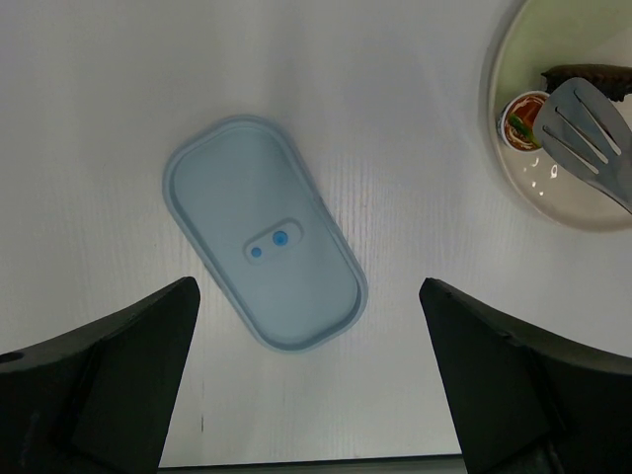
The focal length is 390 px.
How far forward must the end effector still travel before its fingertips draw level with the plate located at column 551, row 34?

214mm.

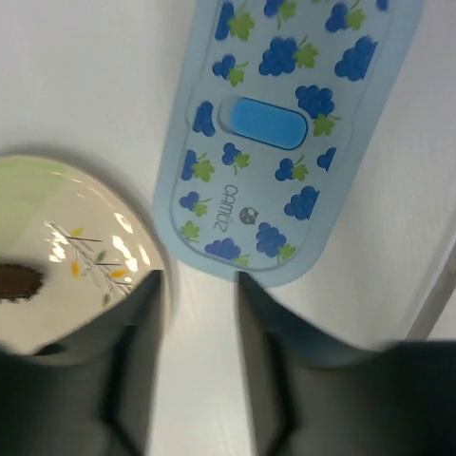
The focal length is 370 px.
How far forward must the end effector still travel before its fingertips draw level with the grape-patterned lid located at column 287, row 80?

92mm.

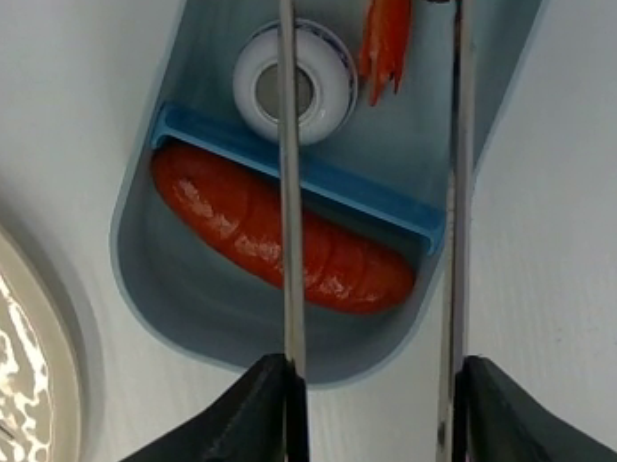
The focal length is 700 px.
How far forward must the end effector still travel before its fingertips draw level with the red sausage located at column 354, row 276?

71mm.

